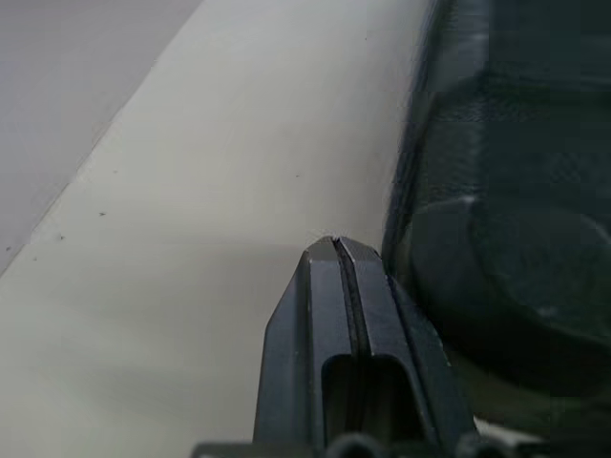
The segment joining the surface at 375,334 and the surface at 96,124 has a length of 0.181 metres.
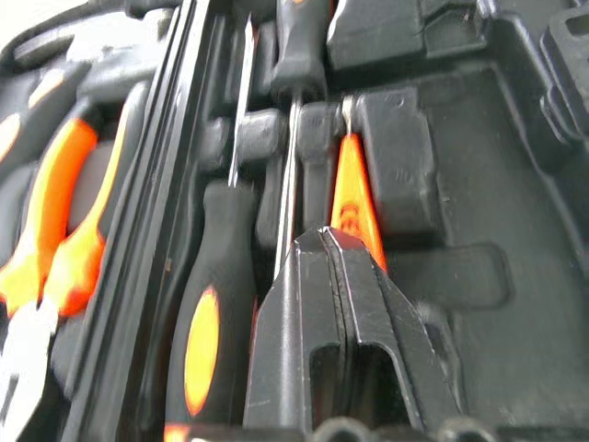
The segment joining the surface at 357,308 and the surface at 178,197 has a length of 0.088 metres.
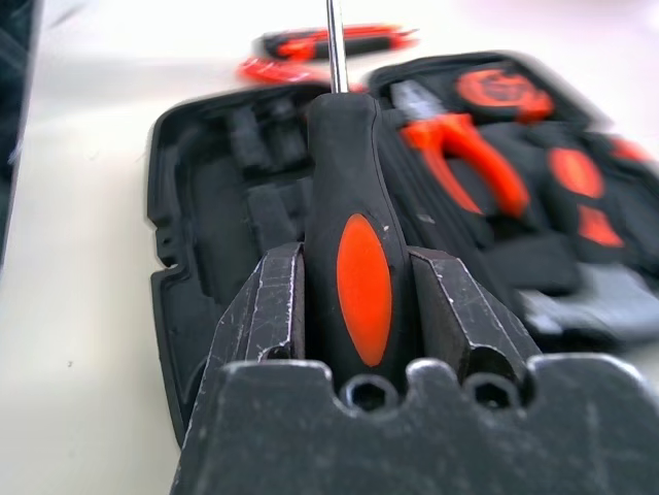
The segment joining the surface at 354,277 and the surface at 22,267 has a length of 0.245 metres.
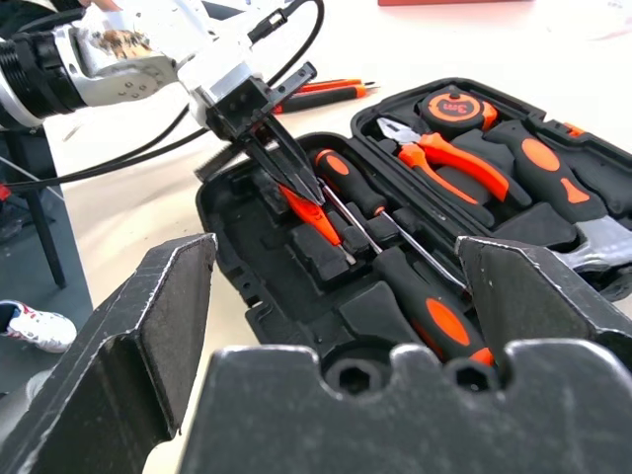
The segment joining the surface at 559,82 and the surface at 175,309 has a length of 0.495 metres.
